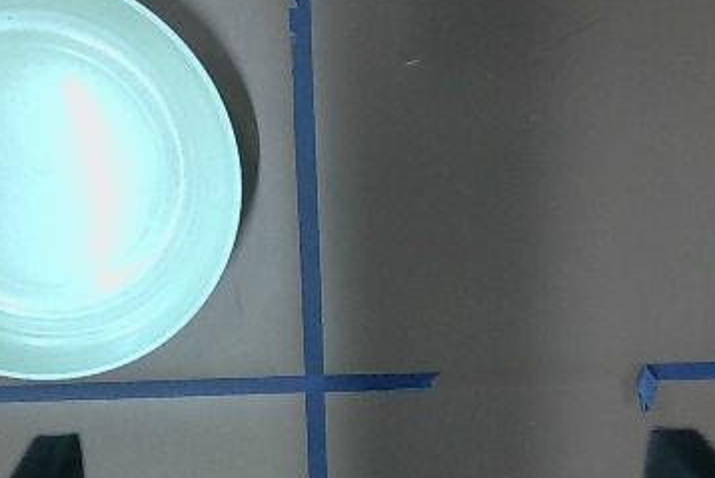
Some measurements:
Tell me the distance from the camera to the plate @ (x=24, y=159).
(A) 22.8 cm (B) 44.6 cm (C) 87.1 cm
B
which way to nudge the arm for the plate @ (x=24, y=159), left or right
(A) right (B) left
B
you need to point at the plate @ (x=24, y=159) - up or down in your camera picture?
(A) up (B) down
A
